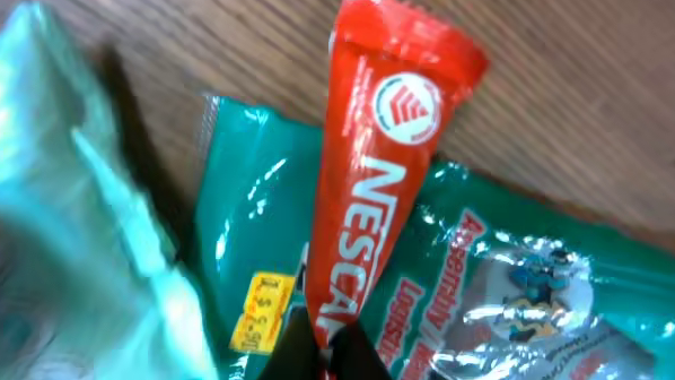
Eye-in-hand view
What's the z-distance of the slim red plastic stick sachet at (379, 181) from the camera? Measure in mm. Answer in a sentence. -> Looking through the camera, the slim red plastic stick sachet at (379, 181) is about 78 millimetres away.
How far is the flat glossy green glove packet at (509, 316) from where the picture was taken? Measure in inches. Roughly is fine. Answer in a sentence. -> In this image, the depth of the flat glossy green glove packet at (509, 316) is roughly 4 inches.
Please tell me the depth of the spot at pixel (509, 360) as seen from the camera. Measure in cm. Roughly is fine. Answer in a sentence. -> The spot at pixel (509, 360) lies at roughly 11 centimetres from the camera.
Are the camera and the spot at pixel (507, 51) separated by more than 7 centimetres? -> yes
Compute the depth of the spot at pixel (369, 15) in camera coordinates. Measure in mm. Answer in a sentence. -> In this image, the depth of the spot at pixel (369, 15) is roughly 79 millimetres.
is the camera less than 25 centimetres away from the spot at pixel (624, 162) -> yes
